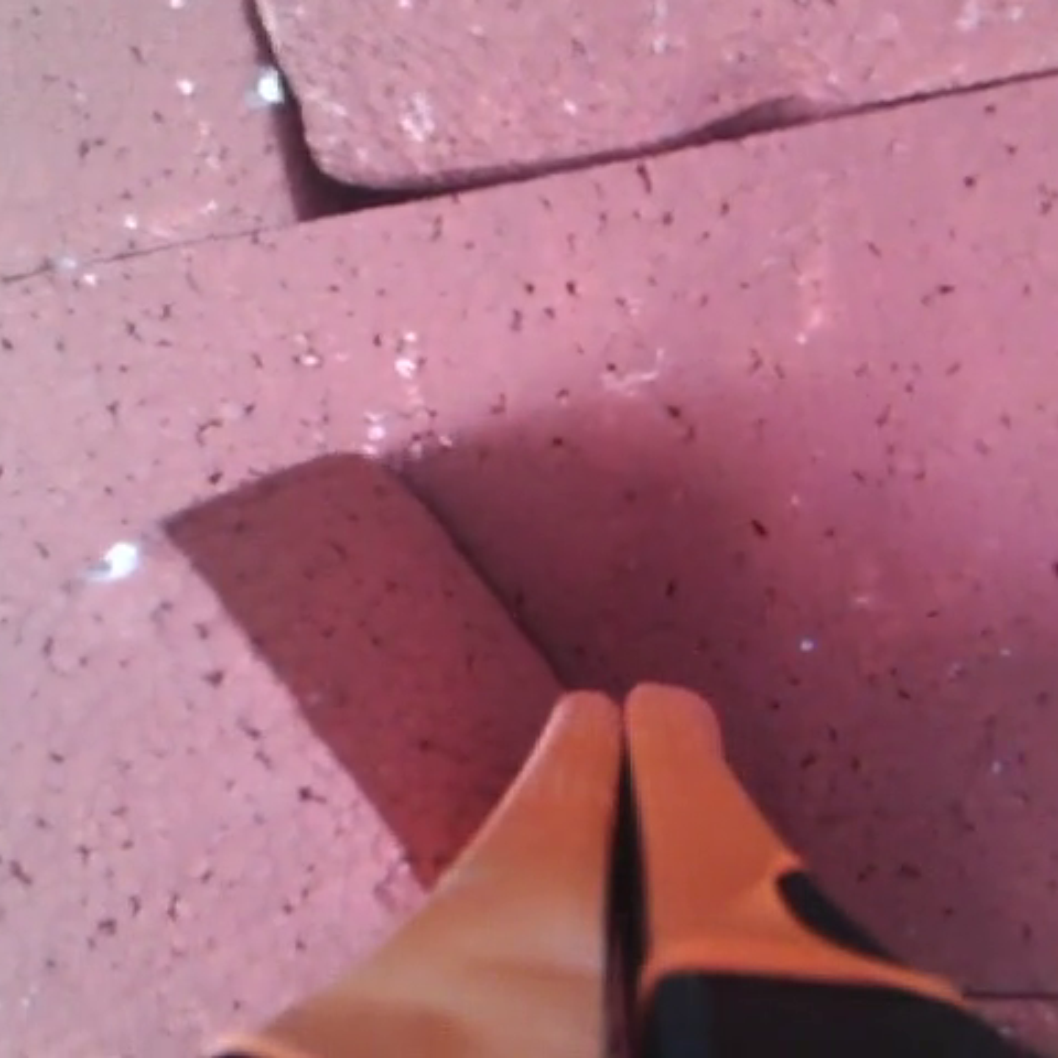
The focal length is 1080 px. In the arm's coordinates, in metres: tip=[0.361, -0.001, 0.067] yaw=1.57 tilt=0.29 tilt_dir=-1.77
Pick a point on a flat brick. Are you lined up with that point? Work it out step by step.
Flat brick: pixel (924, 552)
Spot straight below the gripper: (695, 642)
Error right in the image ≈ 0.030 m
Error up in the image ≈ 0.016 m
Image right, in the arm's axes = (cos(yaw), sin(yaw)) = (cos(1.57), sin(1.57)) = (0.001, 1.000)
Image up, in the arm's axes = (-sin(yaw), cos(yaw)) = (-1.000, 0.001)
Move = error right × image right + error up × image up = 0.030 × (0.001, 1.000) + 0.016 × (-1.000, 0.001) = (-0.016, 0.030) m
Target = tip + move = (0.361, -0.001) + (-0.016, 0.030) = (0.345, 0.029) m
Distance to move = √((-0.016)² + 0.030²) = 0.034 m
Lined up (within 0.02 m)? 0.034 ≥ 0.02, so no
